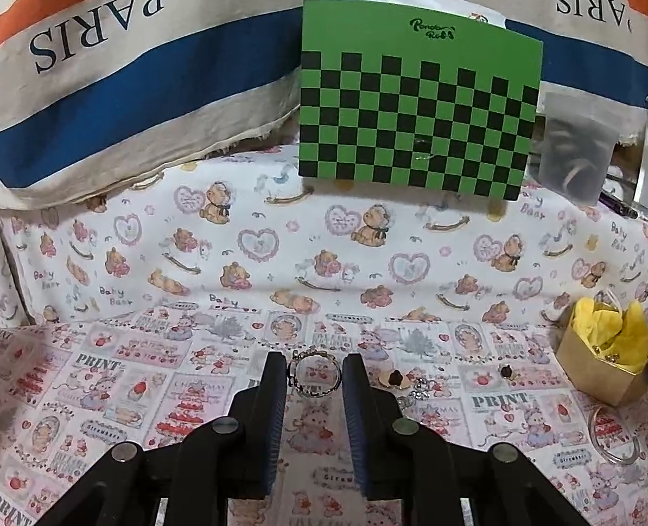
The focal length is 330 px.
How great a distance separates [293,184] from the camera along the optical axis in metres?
0.261

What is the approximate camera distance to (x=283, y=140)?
0.319 m

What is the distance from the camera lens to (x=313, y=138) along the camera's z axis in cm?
22.1

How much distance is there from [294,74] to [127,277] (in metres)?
0.262

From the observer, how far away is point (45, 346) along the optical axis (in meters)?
0.244

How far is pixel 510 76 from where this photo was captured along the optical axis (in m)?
0.182

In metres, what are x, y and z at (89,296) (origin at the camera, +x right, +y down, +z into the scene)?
(-0.275, 0.037, 0.321)

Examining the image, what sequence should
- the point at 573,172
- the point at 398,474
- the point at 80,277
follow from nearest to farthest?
the point at 398,474 < the point at 573,172 < the point at 80,277

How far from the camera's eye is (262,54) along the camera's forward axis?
0.236 m

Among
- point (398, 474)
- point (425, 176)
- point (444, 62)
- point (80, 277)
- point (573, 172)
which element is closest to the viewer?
point (398, 474)

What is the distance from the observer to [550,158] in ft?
0.915

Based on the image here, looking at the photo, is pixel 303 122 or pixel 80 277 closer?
pixel 303 122

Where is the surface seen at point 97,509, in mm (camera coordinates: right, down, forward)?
(-48, 52, 43)

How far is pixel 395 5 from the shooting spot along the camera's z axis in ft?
0.546

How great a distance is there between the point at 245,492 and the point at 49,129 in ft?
1.007

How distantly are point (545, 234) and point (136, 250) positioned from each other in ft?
1.294

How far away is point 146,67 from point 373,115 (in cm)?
17.8

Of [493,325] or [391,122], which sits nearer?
[391,122]

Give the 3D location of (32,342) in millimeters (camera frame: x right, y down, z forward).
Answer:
(-309, 81, 245)

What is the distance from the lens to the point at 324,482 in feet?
0.549

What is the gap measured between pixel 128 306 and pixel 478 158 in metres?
0.366

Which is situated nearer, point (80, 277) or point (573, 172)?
point (573, 172)

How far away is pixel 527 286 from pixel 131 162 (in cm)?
38.8
